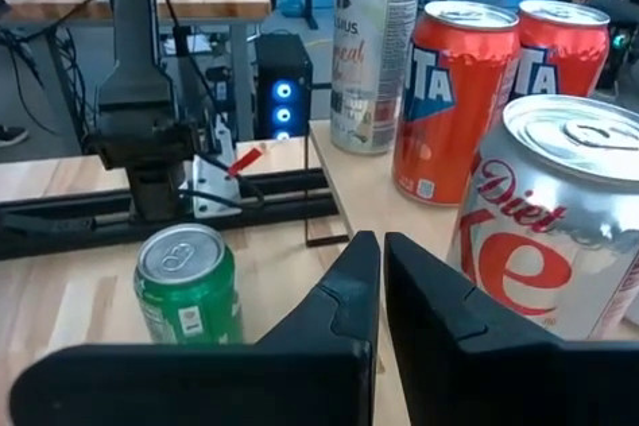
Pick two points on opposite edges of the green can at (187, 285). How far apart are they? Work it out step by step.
Real size ≈ 5.8 cm
Edge pixels: (137, 292), (233, 280)
Size in the image = √((233 − 137)² + (292 − 280)²) = 97 px
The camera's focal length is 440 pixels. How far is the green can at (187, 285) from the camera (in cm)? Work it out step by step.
Depth = focal length × real size ÷ size in the image = 440 × 5.8 ÷ 97 = 26.3 cm
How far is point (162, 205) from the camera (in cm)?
45.1
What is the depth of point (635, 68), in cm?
336.7
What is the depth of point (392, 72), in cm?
31.0
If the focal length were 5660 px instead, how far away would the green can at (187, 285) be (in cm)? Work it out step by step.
Depth = focal length × real size ÷ size in the image = 5660 × 5.8 ÷ 97 = 338.4 cm
